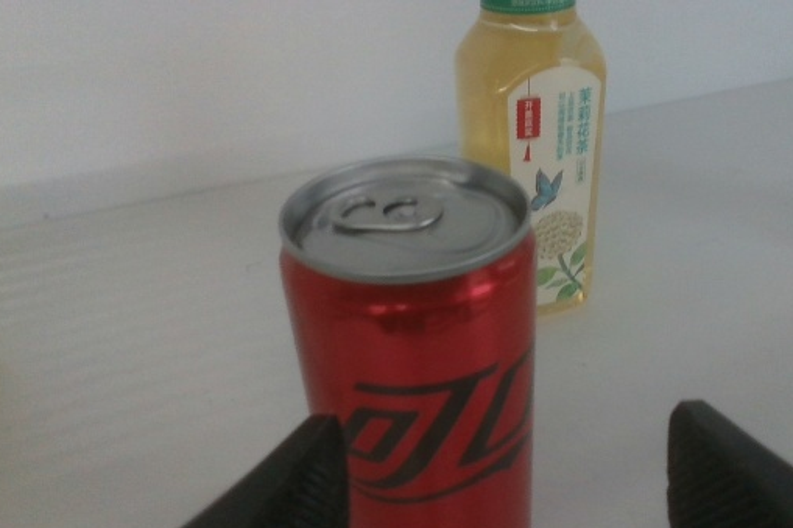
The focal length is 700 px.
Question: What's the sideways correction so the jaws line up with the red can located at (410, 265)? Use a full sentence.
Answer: The TCP must translate sideways to align with the red can located at (410, 265), by 2 cm left.

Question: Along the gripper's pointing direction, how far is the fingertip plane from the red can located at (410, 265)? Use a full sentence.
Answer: To be level with the red can located at (410, 265), the gripper must still advance 3 cm.

